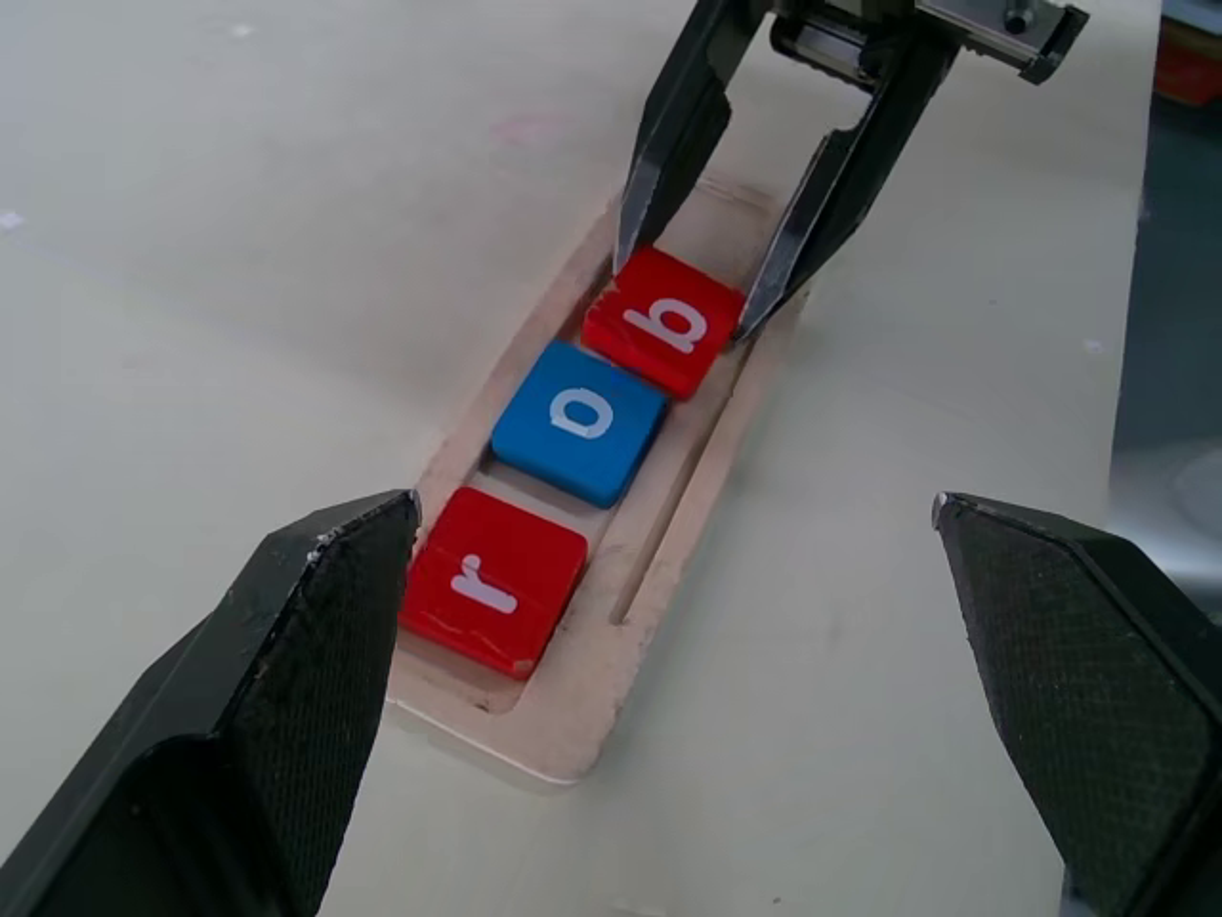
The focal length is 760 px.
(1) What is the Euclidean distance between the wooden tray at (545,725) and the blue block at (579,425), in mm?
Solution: 63
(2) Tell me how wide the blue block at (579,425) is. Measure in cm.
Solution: 3.2
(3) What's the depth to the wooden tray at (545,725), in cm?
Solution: 13.9
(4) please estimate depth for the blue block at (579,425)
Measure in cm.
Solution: 16.6
